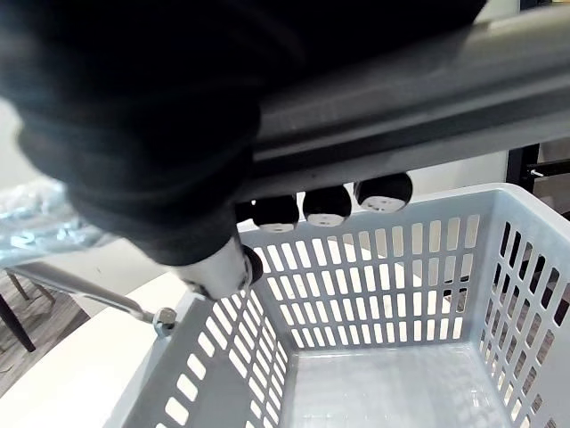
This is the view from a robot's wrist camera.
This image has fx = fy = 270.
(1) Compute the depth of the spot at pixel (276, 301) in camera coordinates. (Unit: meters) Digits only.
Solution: 0.328
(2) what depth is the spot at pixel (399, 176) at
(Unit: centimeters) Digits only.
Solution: 8.2
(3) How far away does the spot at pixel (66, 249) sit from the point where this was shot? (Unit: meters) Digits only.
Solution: 0.109
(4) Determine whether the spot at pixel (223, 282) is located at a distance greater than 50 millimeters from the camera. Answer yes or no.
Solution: Yes
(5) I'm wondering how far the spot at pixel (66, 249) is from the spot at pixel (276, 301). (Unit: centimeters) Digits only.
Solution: 24.9
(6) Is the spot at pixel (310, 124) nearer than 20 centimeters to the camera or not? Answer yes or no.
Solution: Yes
